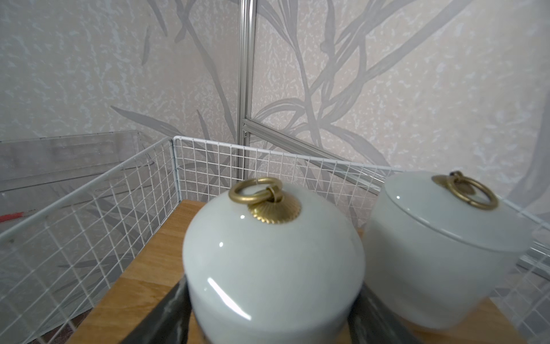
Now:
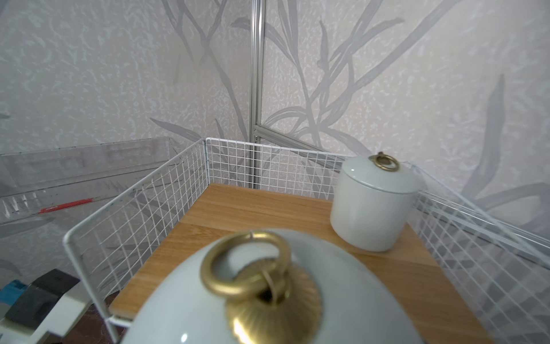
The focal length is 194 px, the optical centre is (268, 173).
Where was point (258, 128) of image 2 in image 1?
[248, 122]
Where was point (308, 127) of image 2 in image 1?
[307, 123]
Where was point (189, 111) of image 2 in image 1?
[164, 100]
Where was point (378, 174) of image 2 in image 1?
[460, 212]
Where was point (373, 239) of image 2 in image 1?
[436, 311]
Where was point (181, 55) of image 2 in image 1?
[152, 27]
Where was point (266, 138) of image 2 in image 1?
[257, 134]
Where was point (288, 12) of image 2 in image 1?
out of view
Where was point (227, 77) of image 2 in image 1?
[210, 60]
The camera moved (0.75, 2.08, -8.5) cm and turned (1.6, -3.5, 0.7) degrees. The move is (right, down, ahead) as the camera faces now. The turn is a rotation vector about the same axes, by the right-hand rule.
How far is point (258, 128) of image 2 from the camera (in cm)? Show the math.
In image 1: (248, 122)
Lens distortion: small
With the camera's turn undone = (248, 122) rotated by (-1.6, 3.5, -0.7) degrees = (259, 128)
Shift in x = 259 - 258 = 1 px, too small to triangulate
Estimated depth ≈ 70.7 cm
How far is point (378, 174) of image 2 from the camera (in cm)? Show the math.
In image 1: (460, 212)
Lens distortion: small
With the camera's turn undone = (460, 212) rotated by (-1.6, 3.5, -0.7) degrees = (487, 218)
Shift in x = 487 - 378 = 109 px
Pixels from centre = 487 - 268 = 219 px
Depth = (focal length * move right - pixels from centre * move ahead) / shift = (194 * 0.75 - 219 * (-8.5)) / 109 = (145.5 - (-1861.5)) / 109 = 2007 / 109 = 18.4 cm
